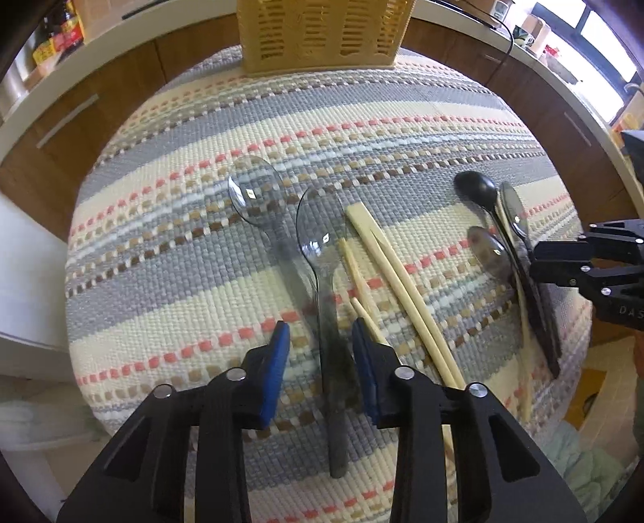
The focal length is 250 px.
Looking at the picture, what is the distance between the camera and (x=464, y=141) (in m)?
0.195

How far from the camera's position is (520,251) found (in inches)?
6.38

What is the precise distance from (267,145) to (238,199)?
52 mm

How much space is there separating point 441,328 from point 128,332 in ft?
0.654

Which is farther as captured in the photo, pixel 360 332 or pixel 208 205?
pixel 208 205

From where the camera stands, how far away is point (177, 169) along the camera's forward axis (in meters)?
0.156

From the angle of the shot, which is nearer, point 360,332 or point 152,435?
point 152,435

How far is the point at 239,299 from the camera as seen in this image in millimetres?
132

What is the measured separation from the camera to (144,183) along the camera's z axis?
0.493ft

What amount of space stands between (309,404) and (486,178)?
0.699ft

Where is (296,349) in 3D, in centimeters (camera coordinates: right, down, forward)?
(-1.4, 4.5, 12.7)

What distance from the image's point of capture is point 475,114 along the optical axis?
0.218 meters

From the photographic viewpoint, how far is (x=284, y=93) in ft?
0.622

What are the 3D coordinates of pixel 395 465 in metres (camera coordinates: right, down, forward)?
(0.044, 0.120, 0.108)

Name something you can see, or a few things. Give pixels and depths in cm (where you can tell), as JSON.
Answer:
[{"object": "striped woven mat", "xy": [160, 250], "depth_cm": 13.6}, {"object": "tan slotted plastic basket", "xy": [322, 36]}, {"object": "clear smoky plastic spoon", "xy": [322, 257]}]

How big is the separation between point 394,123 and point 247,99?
0.447 ft

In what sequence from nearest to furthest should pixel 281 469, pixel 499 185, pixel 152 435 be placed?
pixel 152 435 → pixel 281 469 → pixel 499 185

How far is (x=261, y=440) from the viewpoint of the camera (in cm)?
10.9
